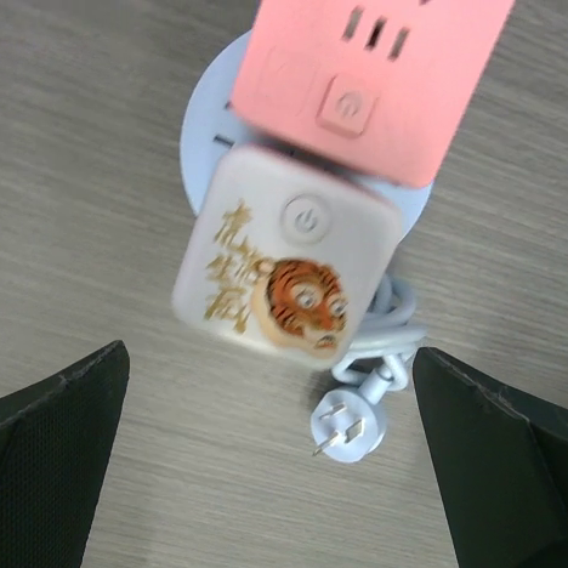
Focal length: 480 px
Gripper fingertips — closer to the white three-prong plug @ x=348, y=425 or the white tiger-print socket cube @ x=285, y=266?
The white tiger-print socket cube
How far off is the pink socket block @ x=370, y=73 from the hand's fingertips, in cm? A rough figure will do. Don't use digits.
Eight centimetres
